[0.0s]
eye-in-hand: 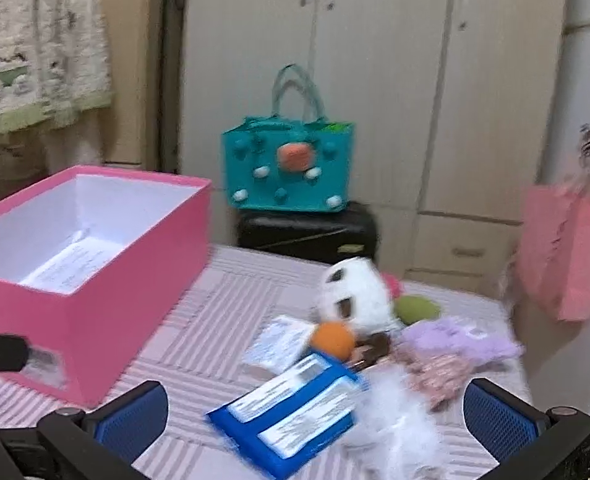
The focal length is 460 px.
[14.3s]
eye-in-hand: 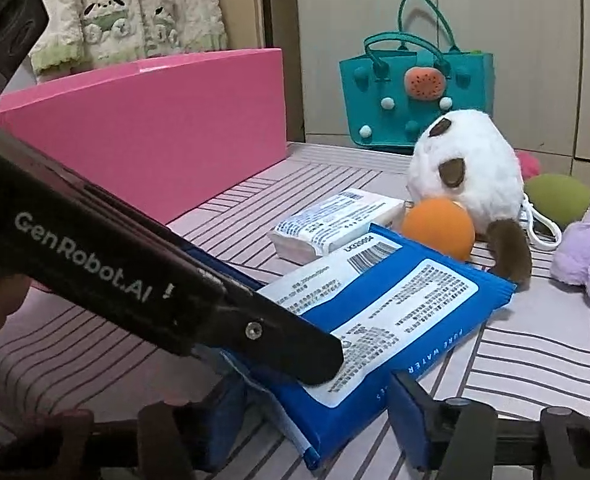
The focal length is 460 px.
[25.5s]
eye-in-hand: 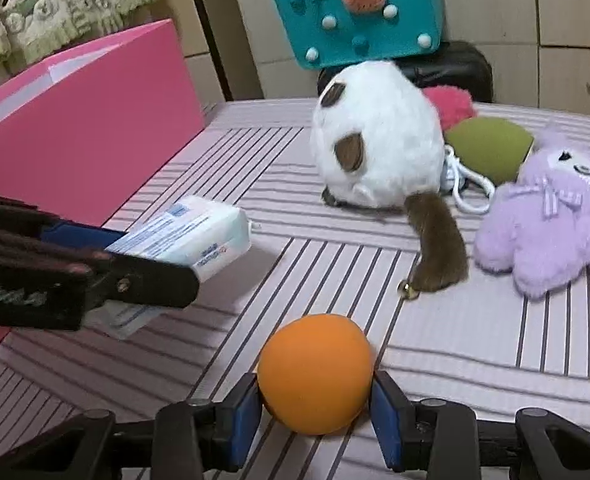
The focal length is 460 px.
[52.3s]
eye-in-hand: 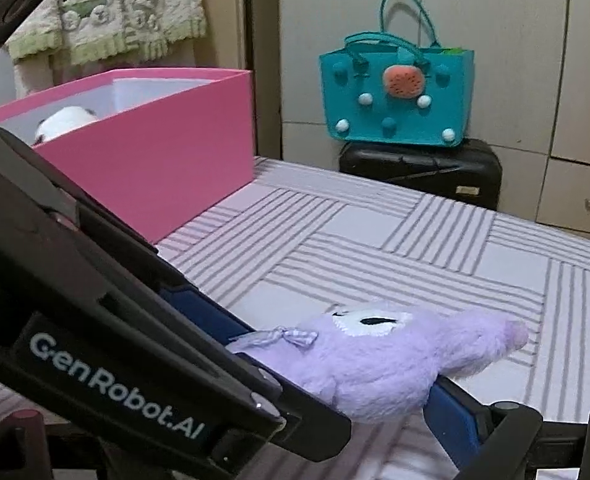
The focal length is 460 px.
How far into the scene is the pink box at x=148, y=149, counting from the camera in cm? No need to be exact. Approximately 32 centimeters
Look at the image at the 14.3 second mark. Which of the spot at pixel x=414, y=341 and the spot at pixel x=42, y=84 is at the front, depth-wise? The spot at pixel x=414, y=341
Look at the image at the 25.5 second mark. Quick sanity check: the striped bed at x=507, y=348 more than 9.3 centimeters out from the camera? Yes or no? Yes
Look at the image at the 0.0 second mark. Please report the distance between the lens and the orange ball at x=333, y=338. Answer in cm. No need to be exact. Approximately 40 centimeters
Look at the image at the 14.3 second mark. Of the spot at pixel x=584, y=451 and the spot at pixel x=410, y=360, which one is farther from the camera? The spot at pixel x=410, y=360
